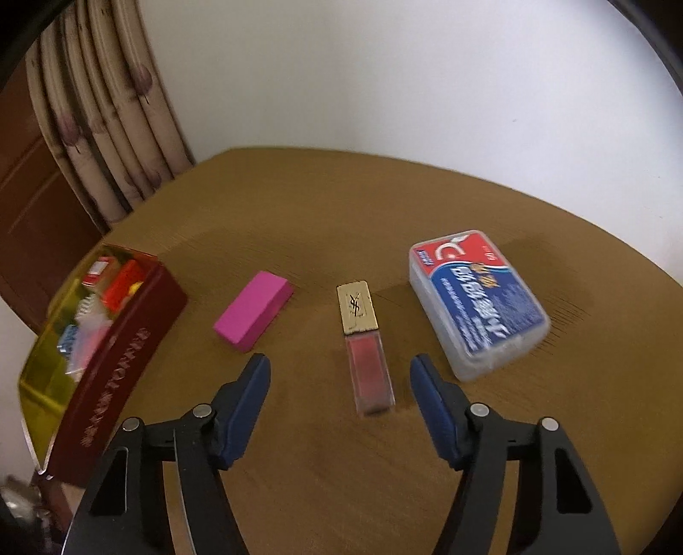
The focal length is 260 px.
pixel 442,420 depth value: 7.3 cm
which nearer pixel 393,155 or pixel 484,211: pixel 484,211
camera depth of pixel 418,315: 17.6 cm
pixel 391,277 depth from viewpoint: 20.2 cm
direct distance pixel 484,211–pixel 393,155: 18.1 cm
pixel 211,108 camera range: 49.7 cm
